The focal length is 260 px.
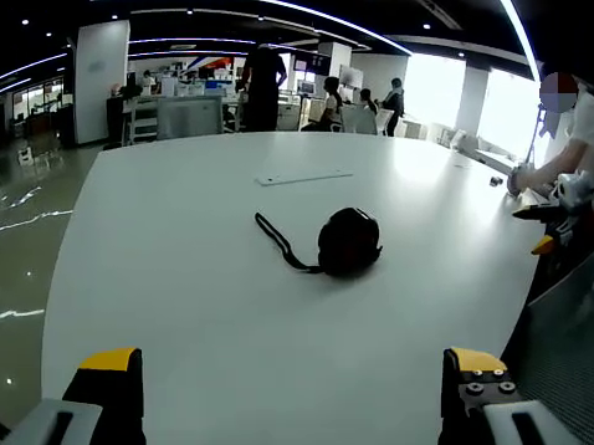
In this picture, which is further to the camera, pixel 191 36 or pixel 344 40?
pixel 344 40

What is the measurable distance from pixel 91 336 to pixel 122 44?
226.66 inches

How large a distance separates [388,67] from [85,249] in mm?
7142

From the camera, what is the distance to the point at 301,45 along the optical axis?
6536 millimetres

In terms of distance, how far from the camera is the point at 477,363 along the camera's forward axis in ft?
0.253

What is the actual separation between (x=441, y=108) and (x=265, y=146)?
5420 mm

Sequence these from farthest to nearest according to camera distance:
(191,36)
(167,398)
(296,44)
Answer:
(296,44)
(191,36)
(167,398)

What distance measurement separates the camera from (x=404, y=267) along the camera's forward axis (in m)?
0.393

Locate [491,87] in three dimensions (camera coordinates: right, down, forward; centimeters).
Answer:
(374.6, -268.5, 356.8)

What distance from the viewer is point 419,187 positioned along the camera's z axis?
0.780 metres

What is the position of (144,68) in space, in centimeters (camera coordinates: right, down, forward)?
(-372.1, -377.4, 482.4)

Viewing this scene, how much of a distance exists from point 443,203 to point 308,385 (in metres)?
0.672

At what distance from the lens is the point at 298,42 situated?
21.046ft

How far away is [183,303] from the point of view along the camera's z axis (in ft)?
0.921

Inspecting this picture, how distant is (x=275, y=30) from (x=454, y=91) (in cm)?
481.5

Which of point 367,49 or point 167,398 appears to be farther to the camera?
point 367,49

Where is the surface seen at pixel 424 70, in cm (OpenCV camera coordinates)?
(288.1, -353.2, 478.7)

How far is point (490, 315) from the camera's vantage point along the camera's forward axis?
0.303 m

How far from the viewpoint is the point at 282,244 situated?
411 millimetres

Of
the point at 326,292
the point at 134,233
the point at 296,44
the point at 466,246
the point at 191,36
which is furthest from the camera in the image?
the point at 296,44

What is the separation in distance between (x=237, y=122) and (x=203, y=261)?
10.544 feet

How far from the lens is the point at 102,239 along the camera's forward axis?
358 mm

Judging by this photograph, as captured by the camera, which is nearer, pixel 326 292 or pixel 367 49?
pixel 326 292
